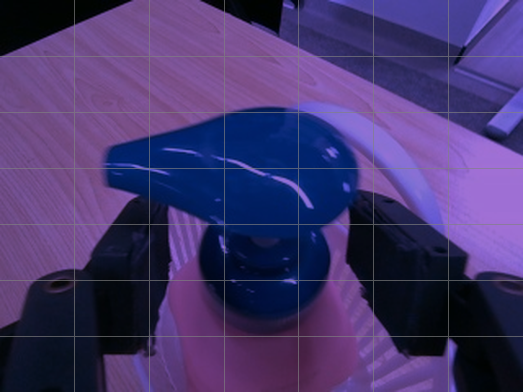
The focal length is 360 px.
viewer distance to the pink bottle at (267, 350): 11.1 cm
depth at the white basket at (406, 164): 10.7 cm
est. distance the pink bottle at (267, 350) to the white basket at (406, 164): 7.0 cm
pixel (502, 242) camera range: 25.9 cm
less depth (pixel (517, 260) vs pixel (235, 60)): pixel (517, 260)
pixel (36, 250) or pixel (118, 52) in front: pixel (36, 250)
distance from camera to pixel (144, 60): 37.8 cm
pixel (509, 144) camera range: 117.1 cm
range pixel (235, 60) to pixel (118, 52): 13.5 cm
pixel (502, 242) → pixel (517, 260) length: 1.4 cm
